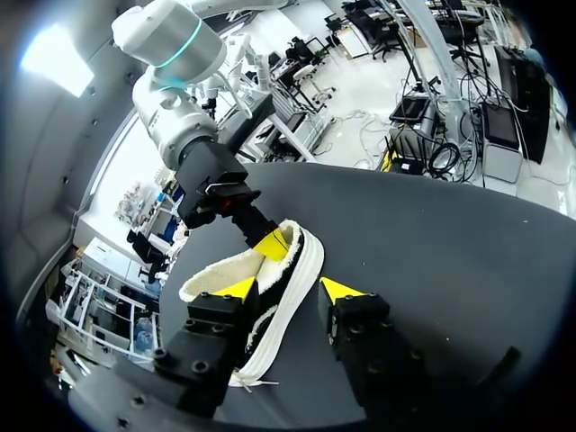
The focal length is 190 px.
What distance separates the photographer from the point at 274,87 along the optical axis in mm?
1620

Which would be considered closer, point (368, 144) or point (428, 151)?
point (428, 151)

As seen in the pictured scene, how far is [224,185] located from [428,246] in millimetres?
237

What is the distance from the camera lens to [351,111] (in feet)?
5.978

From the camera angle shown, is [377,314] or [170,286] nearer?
[377,314]

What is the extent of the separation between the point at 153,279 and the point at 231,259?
3334 mm

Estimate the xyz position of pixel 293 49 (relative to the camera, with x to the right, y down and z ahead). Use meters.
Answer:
(0.094, -3.770, 3.240)

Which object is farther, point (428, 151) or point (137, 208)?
point (137, 208)

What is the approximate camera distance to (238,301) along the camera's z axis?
78 mm

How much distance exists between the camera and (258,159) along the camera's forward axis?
225.0 cm

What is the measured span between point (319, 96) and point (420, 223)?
291.7 centimetres

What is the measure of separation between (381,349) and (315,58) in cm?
546.4

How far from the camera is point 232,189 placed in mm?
224

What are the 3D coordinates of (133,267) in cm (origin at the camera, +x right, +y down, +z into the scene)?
(-341.2, 122.7, 297.8)

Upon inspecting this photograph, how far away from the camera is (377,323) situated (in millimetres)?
68

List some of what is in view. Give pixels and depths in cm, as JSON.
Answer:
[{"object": "shoe", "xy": [286, 270], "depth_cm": 20.0}]

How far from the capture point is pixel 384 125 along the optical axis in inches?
54.49

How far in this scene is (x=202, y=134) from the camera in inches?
8.85
